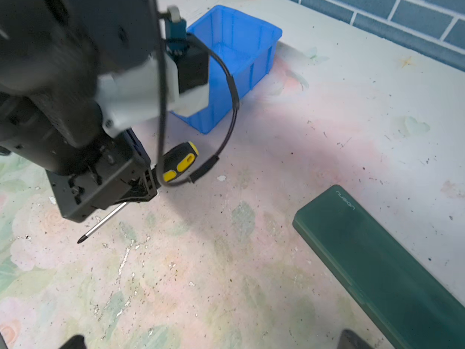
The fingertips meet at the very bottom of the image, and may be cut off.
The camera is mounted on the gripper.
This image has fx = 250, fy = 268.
Depth reading at the dark green case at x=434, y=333? Reply in plain English.
=> About 9.2 in.
Work out how far left or right the dark green case is from the claw. Reply in plain English.
=> Should be 8.3 in to the right.
